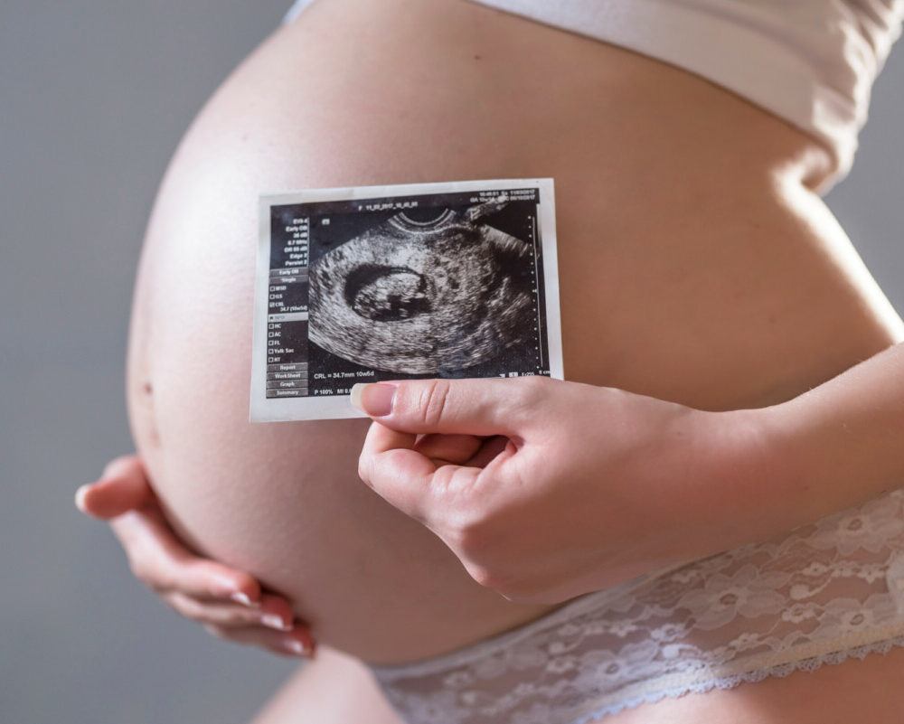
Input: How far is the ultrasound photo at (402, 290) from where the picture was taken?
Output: Around 38.8 centimeters.
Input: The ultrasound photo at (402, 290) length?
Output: Around 10.3 centimeters.
